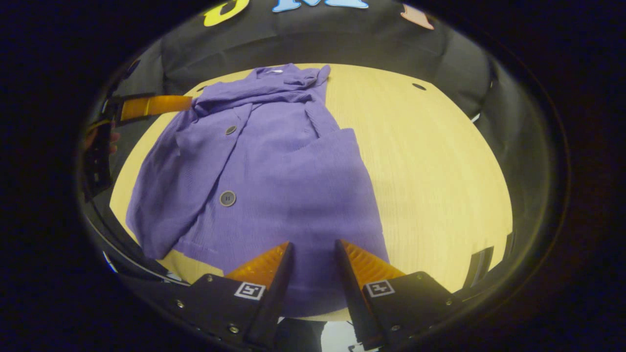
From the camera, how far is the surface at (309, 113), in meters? 0.217 m from the camera.
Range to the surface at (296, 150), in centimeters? The depth is 19.3 cm.
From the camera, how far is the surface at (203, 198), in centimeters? The camera is 15.9 cm from the surface at (203, 198).
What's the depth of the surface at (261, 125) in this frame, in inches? 8.8 in, roughly.
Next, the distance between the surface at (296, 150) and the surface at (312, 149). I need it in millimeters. That's roughly 21 mm.
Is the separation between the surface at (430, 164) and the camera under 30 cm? yes
